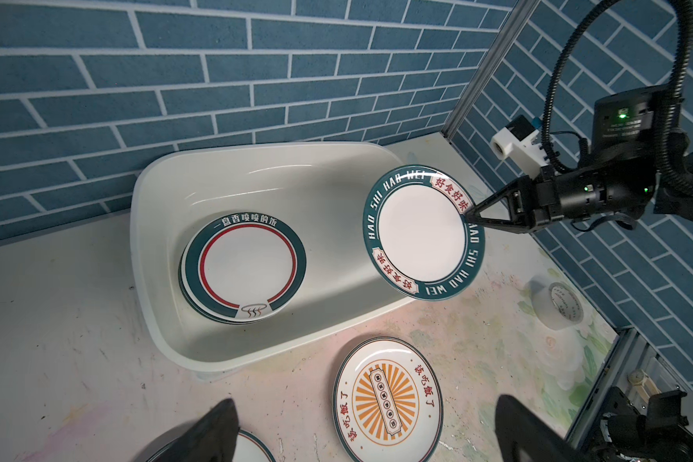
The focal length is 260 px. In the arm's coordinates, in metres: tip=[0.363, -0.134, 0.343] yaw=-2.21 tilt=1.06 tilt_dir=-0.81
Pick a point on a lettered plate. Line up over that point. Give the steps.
Lettered plate: pixel (240, 276)
Spot straight below the gripper: (290, 429)
Error right in the image: about -0.106 m
Error up in the image: about 0.193 m
Image right, in the arm's axes = (cos(yaw), sin(yaw)) = (cos(-2.21), sin(-2.21)) = (-0.597, -0.803)
Image up, in the arm's axes = (-sin(yaw), cos(yaw)) = (0.803, -0.597)
Move = error right * image right + error up * image up = -0.106 * (-0.597, -0.803) + 0.193 * (0.803, -0.597) = (0.218, -0.030) m
Target = tip + move = (0.363, -0.134) + (0.218, -0.030) = (0.581, -0.164) m
Length of the move = sqrt(0.218^2 + (-0.030)^2) = 0.220 m
Lined up to begin with (within 0.02 m)? 0.220 >= 0.02, so no
